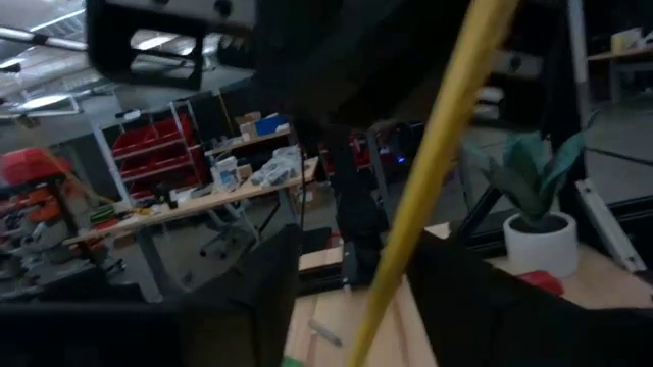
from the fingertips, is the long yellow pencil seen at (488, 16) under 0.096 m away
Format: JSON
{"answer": true}
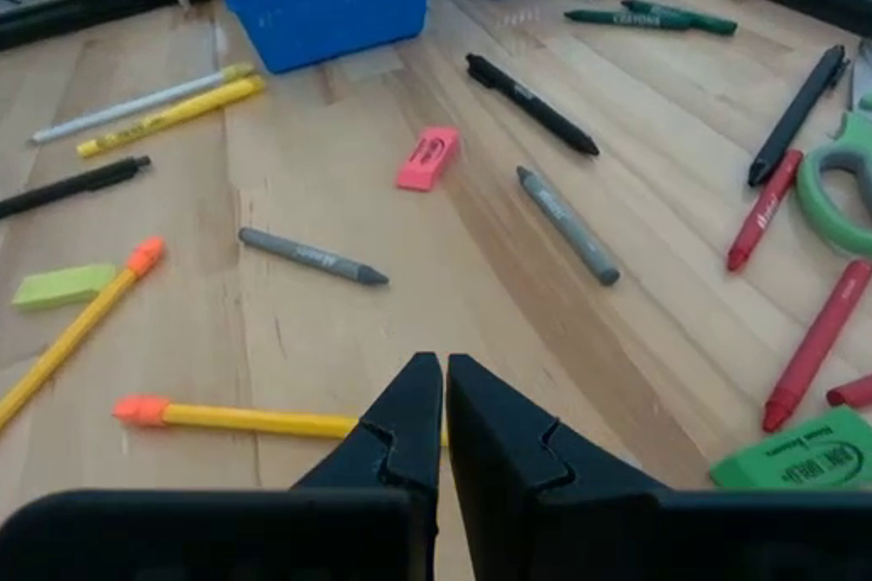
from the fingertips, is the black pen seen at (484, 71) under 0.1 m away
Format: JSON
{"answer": false}
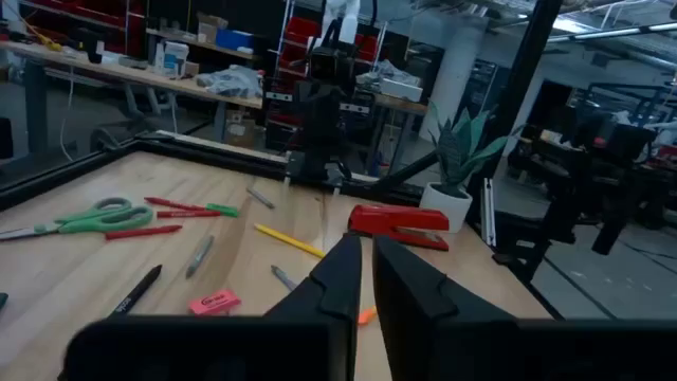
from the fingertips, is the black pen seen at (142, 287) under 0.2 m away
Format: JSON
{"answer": false}
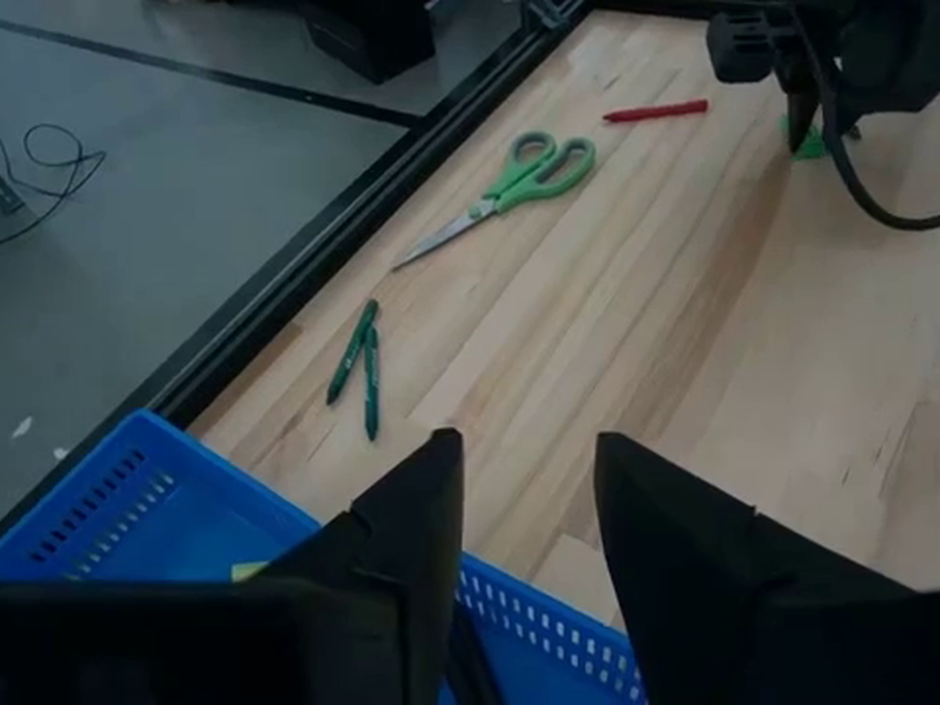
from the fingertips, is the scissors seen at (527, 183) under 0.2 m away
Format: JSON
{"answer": false}
